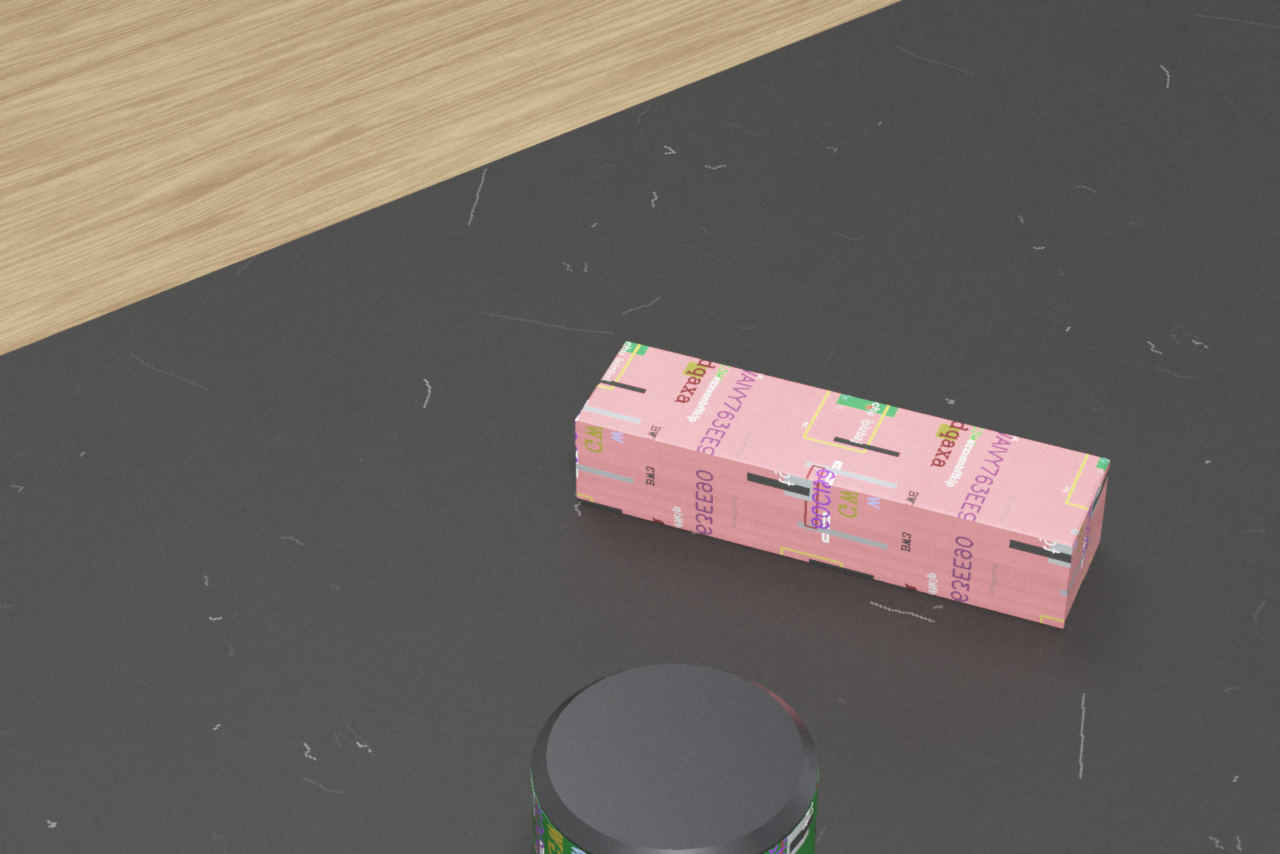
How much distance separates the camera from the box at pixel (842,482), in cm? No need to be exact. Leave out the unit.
98
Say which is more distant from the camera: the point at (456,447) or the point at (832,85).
point at (832,85)
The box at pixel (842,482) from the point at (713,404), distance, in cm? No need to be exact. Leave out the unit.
6
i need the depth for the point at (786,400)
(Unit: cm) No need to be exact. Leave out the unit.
102
